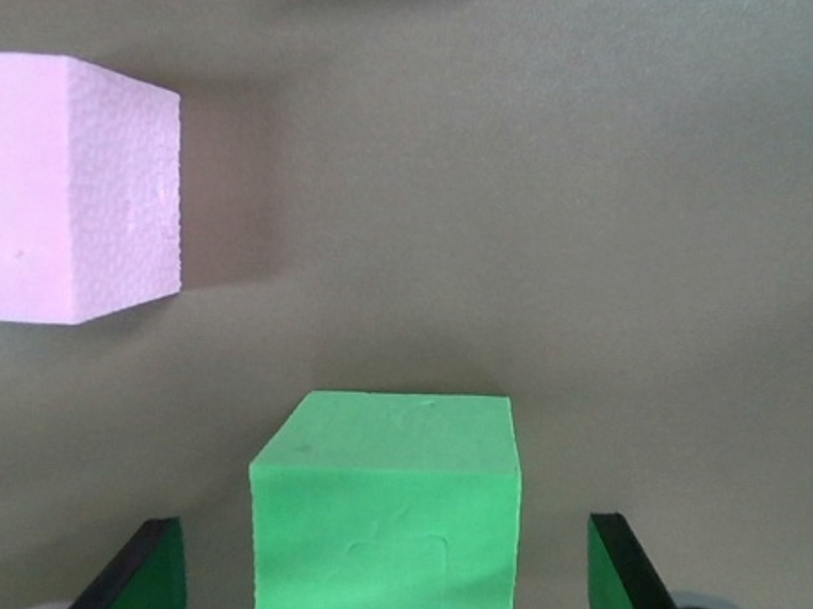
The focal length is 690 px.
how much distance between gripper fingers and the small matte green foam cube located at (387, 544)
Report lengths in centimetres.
1.0 centimetres
